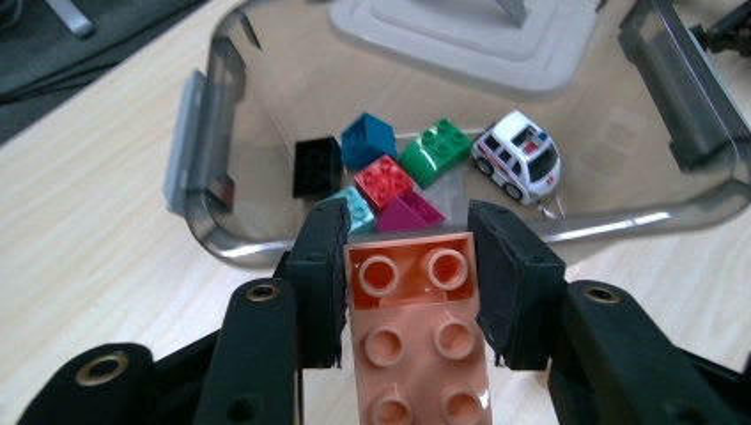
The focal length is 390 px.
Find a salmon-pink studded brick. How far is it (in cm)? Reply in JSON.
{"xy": [417, 326], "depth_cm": 9.2}
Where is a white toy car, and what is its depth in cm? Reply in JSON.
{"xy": [518, 158], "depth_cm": 26.3}
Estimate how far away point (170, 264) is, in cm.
29.2
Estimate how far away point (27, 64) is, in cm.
132.7
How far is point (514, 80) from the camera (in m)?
0.332
